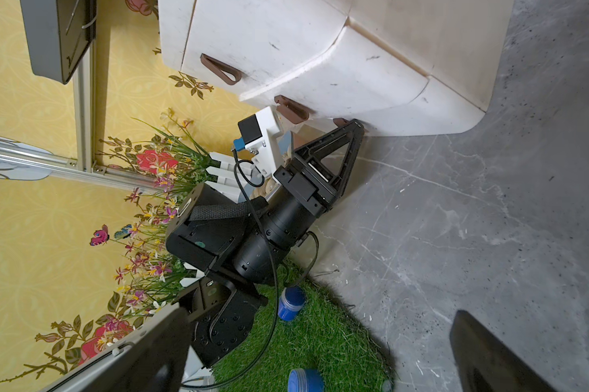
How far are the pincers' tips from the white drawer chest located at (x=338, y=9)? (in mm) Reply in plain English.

It measures 146 millimeters.

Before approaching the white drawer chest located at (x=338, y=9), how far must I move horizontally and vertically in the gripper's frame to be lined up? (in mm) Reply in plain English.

Shift 12 millimeters to the right and 94 millimeters up.

